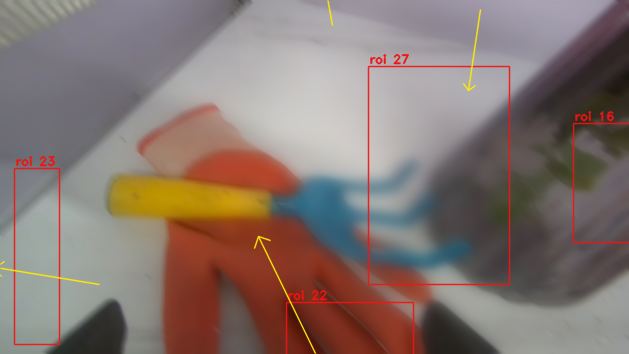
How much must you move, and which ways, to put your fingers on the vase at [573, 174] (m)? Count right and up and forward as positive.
[0.127, 0.023, 0.046]
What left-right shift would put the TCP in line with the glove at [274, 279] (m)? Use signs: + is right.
-0.002
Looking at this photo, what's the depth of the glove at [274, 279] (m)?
0.163
